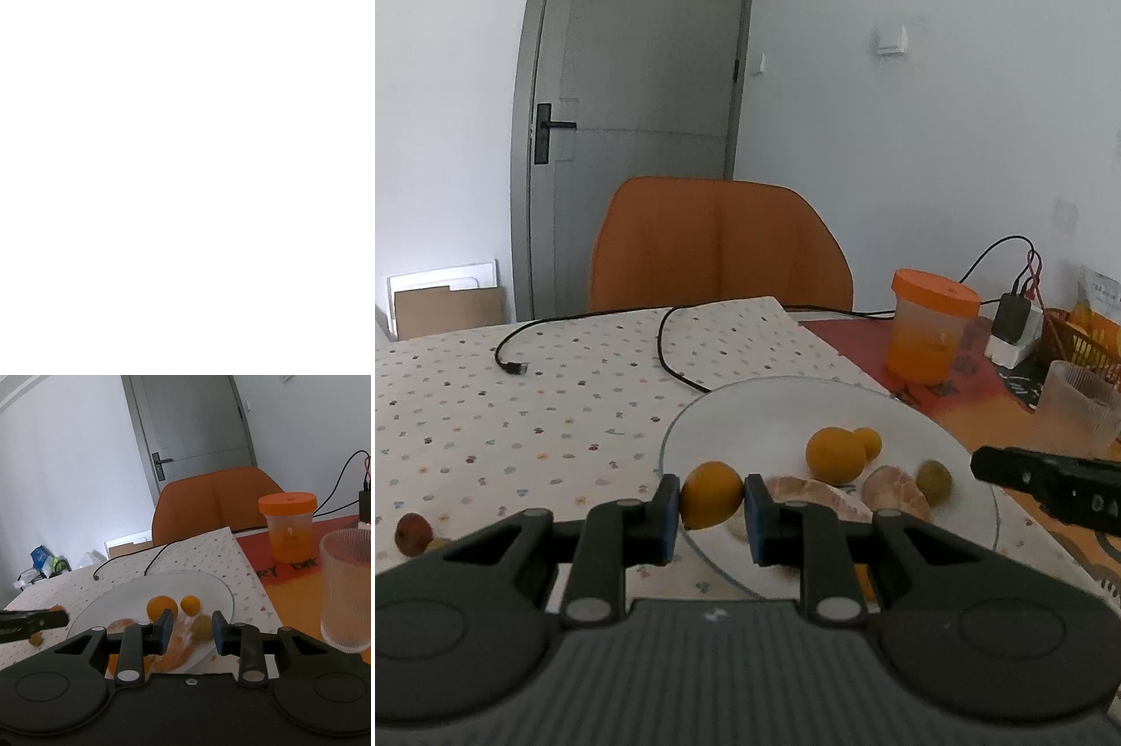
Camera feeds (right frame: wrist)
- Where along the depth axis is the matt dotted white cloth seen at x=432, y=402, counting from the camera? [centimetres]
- It's about 28.7 cm away.
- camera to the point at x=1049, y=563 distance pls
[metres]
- I'd estimate 0.221 m.
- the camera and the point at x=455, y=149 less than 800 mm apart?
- no
